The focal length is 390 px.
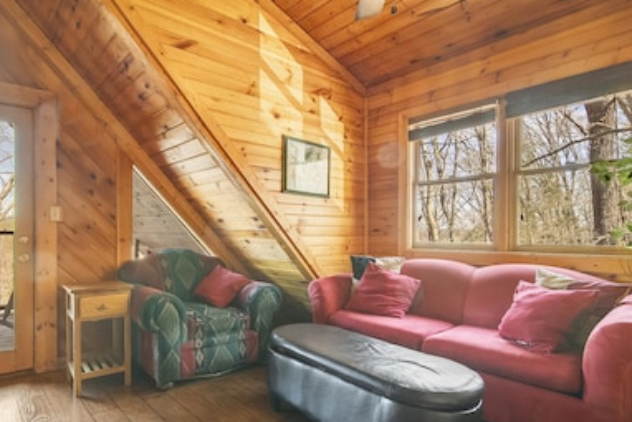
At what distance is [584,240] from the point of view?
291cm

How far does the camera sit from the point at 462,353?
7.43 ft

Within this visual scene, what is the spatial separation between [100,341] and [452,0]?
12.1ft

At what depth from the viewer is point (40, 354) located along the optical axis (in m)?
2.59

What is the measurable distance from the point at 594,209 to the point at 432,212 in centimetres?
108

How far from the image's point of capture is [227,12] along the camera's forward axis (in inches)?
104

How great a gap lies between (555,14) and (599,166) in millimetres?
1210

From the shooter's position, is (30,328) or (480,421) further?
(30,328)

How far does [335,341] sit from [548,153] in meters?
2.14

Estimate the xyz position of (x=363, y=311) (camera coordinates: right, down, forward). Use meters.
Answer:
(0.32, 0.76, 2.92)

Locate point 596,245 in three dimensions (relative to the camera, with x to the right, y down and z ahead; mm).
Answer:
(1778, 247, 2823)

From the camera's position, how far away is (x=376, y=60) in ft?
11.5

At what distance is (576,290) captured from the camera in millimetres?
2327

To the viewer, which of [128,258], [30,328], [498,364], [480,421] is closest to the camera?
[480,421]

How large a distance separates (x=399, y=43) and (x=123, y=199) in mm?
2594

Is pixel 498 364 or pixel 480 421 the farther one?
pixel 498 364

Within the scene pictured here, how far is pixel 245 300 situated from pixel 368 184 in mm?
1611

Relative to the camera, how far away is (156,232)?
4.41 metres

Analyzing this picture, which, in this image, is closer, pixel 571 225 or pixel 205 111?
pixel 205 111

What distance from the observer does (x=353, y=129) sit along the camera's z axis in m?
3.73

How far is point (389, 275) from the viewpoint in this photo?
303 centimetres

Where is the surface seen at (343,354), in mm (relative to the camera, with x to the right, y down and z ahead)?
(115, 716, 1909)

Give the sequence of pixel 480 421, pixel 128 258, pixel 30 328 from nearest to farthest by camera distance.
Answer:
pixel 480 421 < pixel 30 328 < pixel 128 258
